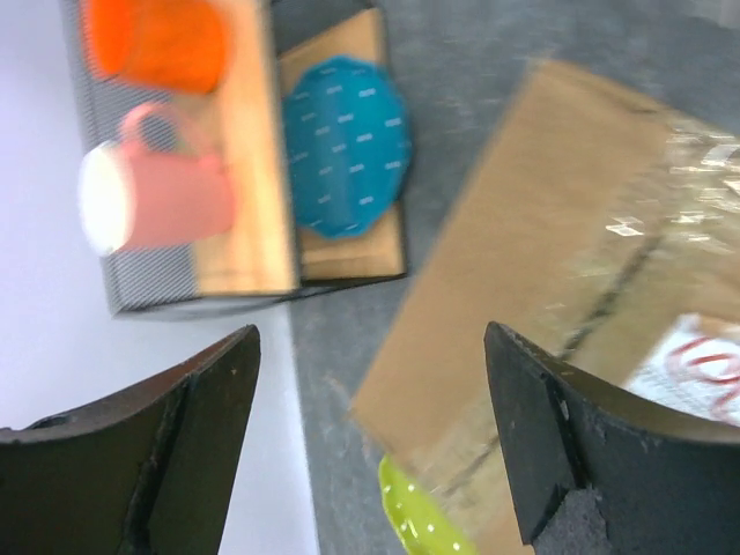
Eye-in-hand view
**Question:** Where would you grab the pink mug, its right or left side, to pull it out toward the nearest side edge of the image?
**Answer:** Left.

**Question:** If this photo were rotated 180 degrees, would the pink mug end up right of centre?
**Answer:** Yes.

